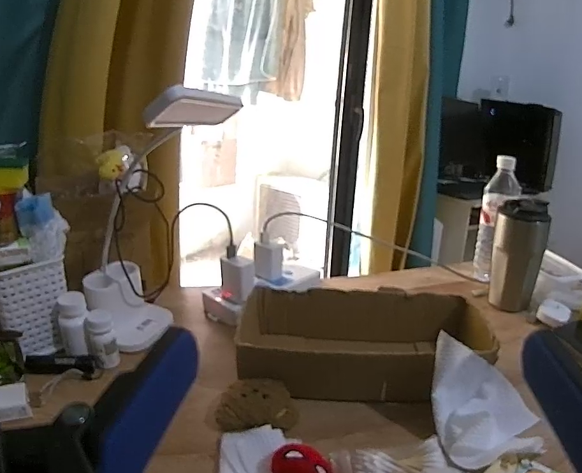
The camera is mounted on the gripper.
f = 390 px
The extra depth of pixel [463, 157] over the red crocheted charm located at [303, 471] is 155.4 cm.
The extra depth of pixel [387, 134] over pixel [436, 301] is 66.8 cm.
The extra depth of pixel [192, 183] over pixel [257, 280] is 175.7 cm.
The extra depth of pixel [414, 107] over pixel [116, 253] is 64.3 cm.
